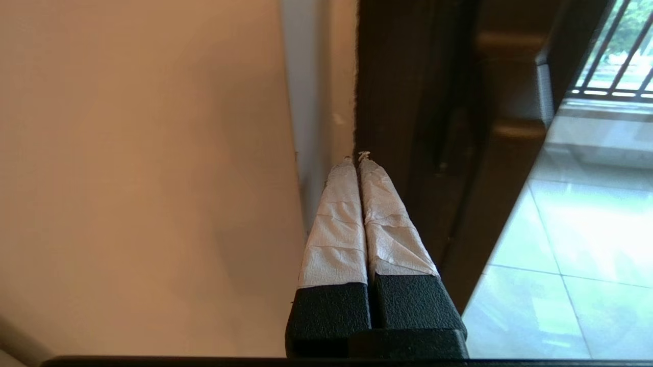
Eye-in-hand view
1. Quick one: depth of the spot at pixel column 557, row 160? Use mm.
About 1796 millimeters
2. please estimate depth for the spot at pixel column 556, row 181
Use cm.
About 171.8 centimeters
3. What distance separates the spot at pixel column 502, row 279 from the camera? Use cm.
About 133.9 centimeters
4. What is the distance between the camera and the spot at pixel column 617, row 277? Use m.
About 1.299 meters
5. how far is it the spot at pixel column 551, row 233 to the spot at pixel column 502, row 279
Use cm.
About 38.8 centimeters
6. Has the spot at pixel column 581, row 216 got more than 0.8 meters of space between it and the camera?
Yes
